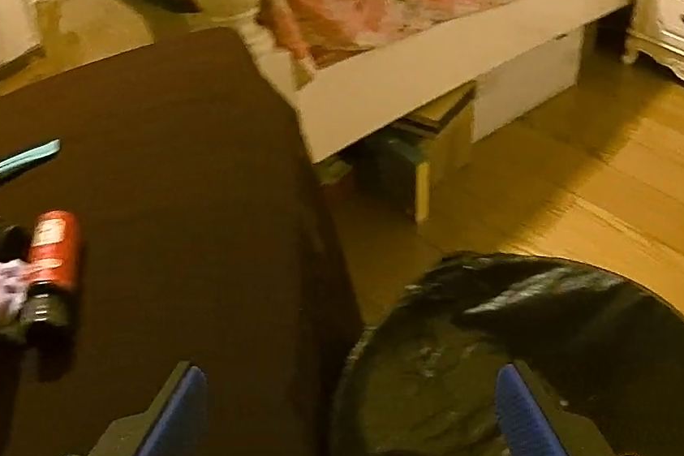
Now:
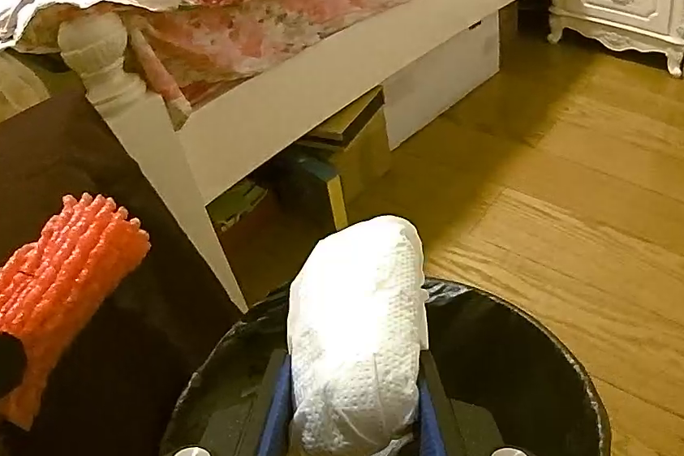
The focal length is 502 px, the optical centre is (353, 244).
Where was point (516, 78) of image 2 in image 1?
[589, 93]
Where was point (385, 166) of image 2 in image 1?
[464, 159]
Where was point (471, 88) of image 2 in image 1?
[548, 96]
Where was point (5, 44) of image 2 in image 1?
out of view
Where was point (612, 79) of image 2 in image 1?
[680, 108]
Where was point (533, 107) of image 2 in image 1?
[606, 124]
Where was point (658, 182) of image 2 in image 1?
out of view
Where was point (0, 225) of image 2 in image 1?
[185, 147]
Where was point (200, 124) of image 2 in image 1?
[313, 89]
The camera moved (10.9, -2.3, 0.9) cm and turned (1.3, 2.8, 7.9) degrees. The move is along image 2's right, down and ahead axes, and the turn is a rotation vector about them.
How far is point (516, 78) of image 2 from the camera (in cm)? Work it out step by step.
In image 1: (589, 93)
Lens distortion: too large to triangulate
Depth ≈ 151.8 cm
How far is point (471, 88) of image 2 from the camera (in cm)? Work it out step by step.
In image 1: (548, 96)
Lens distortion: too large to triangulate
Depth ≈ 145.5 cm
